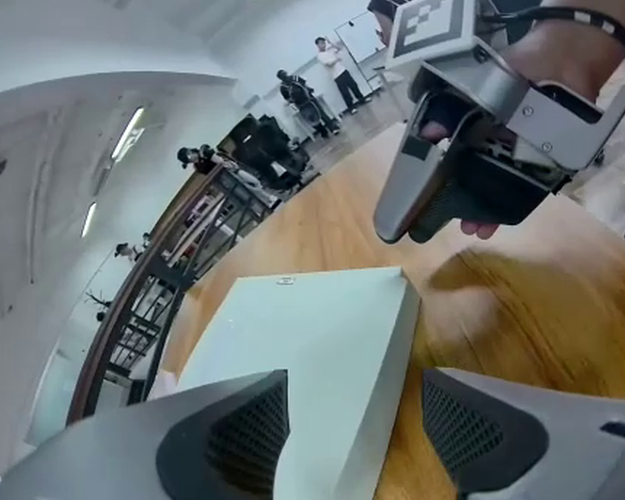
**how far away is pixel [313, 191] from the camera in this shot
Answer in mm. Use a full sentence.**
Measured from the camera, pixel [313, 191] is 598 millimetres away.

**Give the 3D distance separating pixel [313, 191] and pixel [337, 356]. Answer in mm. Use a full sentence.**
The 3D distance between pixel [313, 191] and pixel [337, 356] comes to 500 millimetres.

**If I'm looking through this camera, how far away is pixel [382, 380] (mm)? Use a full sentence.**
From the lens, pixel [382, 380] is about 139 millimetres away.

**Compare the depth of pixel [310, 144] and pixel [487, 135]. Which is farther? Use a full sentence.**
Looking at pixel [310, 144] and pixel [487, 135], the one further back is pixel [310, 144].

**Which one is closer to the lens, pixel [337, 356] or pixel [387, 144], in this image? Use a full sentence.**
Comparing pixel [337, 356] with pixel [387, 144], the nearer to the camera is pixel [337, 356].

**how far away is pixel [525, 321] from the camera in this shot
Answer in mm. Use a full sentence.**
Pixel [525, 321] has a depth from the camera of 120 millimetres.

